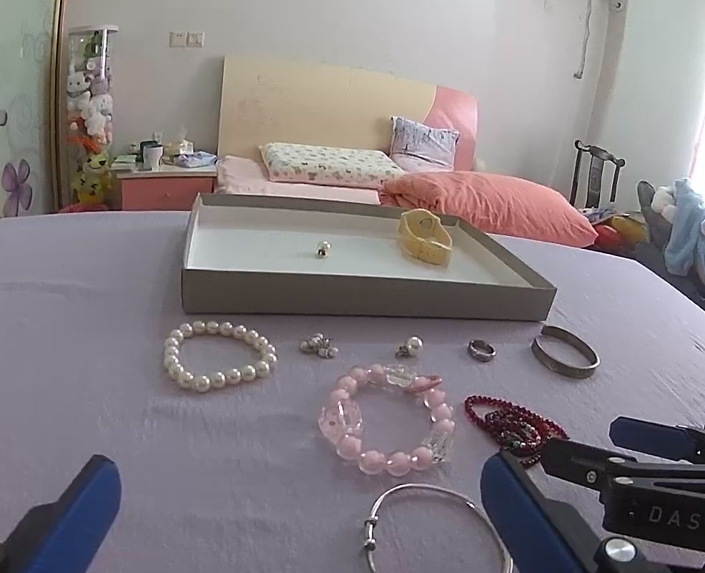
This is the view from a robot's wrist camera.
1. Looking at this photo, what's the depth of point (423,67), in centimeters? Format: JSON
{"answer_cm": 231.6}
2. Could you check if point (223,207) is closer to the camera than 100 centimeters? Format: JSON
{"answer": true}
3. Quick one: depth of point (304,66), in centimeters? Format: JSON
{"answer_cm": 207.0}
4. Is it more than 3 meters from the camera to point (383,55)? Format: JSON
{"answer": false}
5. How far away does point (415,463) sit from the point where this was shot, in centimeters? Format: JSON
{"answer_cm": 20.2}
